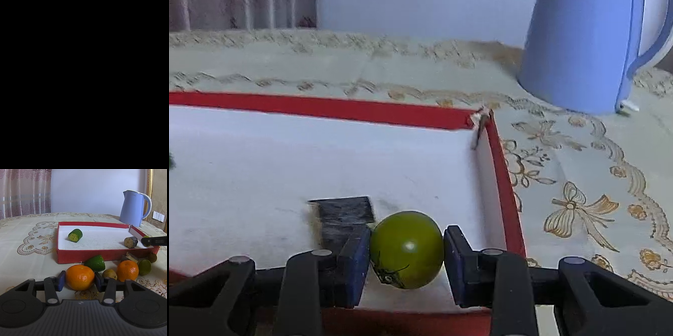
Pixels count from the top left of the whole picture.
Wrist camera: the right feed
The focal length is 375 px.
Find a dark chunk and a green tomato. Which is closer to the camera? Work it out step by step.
Dark chunk: pixel (343, 213), depth ≈ 19.1 cm
Green tomato: pixel (407, 249), depth ≈ 13.2 cm
Depths: 13.2 < 19.1
Answer: green tomato
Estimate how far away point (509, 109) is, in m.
0.401
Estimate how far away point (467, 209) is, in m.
0.249
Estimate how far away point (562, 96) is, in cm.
42.2
